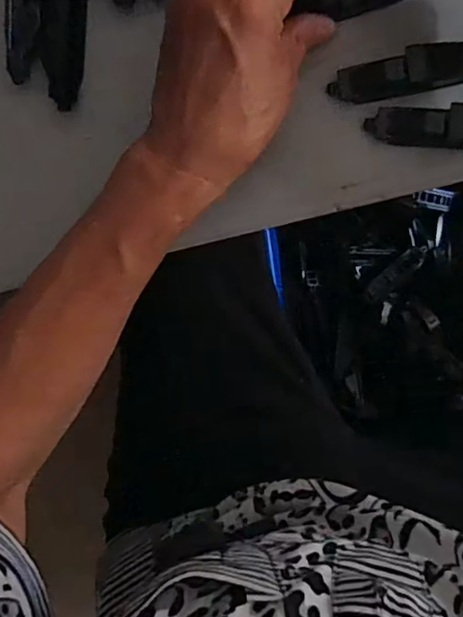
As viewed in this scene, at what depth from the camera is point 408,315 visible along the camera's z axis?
57.3 cm

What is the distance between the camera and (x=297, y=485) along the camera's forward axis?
0.41m

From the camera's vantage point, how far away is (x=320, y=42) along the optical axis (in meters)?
0.28

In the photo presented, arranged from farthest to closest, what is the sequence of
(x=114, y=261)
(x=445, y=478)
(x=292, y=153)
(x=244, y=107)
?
(x=445, y=478)
(x=292, y=153)
(x=114, y=261)
(x=244, y=107)

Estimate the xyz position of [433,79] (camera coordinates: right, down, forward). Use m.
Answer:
(0.103, -0.117, 0.272)

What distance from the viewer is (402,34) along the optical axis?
11.05 inches

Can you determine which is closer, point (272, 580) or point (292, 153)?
point (272, 580)

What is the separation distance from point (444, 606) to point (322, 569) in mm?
55

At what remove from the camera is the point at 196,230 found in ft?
1.00

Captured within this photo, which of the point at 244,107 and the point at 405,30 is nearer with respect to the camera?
the point at 244,107

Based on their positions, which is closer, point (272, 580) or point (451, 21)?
point (272, 580)

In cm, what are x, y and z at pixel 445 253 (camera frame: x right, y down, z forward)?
(22.2, -5.8, 56.5)

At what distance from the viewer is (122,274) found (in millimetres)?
267

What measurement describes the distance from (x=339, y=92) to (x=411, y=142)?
0.150 ft

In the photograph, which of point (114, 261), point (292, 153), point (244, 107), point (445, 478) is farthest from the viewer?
point (445, 478)

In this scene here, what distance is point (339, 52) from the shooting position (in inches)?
11.04

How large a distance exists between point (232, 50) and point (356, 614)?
0.24m

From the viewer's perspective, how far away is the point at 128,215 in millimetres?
262

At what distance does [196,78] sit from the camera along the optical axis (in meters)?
0.23

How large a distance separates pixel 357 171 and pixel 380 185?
1.4 centimetres

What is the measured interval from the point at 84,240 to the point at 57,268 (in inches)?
0.80

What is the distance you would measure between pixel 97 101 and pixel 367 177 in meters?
0.16

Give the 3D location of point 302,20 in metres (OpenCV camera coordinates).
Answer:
(0.035, -0.144, 0.265)
